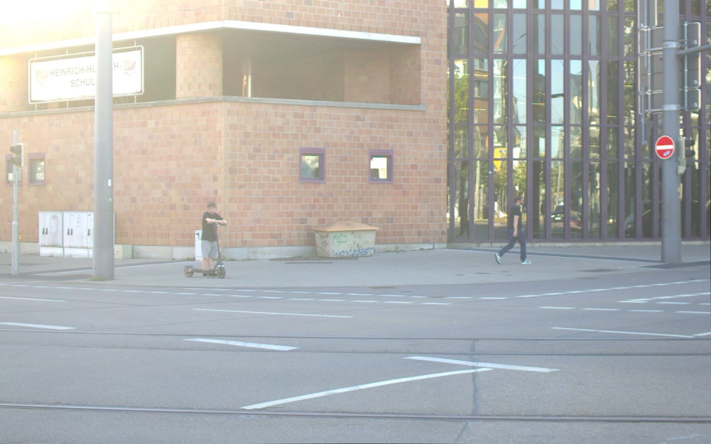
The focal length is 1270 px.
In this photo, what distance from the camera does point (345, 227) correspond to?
35.2 meters

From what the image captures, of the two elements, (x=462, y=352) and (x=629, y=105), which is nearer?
(x=462, y=352)

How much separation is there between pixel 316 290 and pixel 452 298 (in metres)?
3.38

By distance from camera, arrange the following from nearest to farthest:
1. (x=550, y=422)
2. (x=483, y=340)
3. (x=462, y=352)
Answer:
(x=550, y=422) < (x=462, y=352) < (x=483, y=340)

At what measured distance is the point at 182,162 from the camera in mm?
36311

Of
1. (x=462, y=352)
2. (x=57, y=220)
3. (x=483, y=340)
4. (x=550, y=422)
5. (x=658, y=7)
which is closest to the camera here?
(x=550, y=422)

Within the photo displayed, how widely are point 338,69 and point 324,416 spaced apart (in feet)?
106

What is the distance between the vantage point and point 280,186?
1405 inches

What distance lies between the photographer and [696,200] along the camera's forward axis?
135ft

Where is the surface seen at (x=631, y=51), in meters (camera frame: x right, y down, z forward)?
(8.86, -5.23, 40.33)

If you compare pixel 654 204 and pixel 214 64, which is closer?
pixel 214 64

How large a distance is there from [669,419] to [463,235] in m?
30.9

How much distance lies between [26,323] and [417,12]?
79.2 feet

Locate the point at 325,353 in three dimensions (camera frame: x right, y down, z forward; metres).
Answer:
(-0.28, 1.36, 12.79)

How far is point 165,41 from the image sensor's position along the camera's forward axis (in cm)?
3799

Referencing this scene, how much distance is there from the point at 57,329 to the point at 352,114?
2230 centimetres

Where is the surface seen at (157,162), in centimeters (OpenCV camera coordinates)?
(-571, -160, 3700)

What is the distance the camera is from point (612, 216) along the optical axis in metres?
40.3

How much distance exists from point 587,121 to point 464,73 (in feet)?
13.7

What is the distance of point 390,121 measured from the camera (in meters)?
37.7

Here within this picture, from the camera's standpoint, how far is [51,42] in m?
40.1

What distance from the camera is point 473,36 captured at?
3977 cm

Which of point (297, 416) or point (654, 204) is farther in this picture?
point (654, 204)
